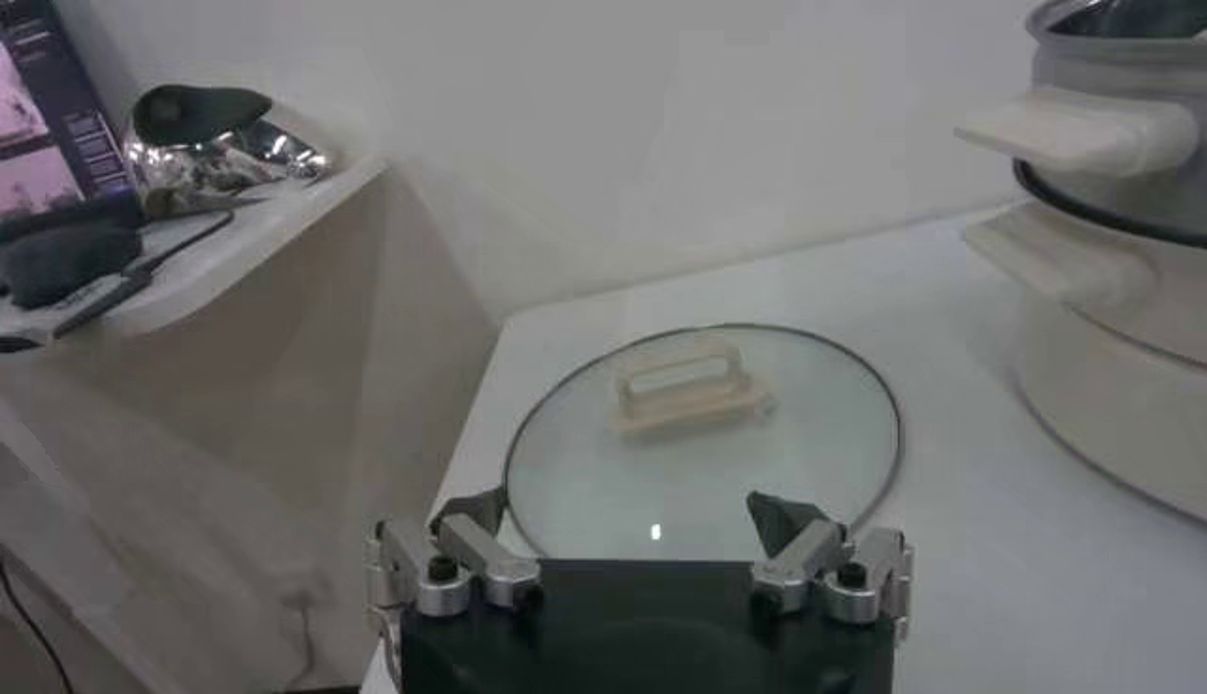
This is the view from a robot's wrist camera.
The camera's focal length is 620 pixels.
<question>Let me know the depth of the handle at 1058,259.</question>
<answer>The depth is 28.7 centimetres.</answer>
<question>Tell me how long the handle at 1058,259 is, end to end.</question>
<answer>About 8.2 centimetres, I think.</answer>
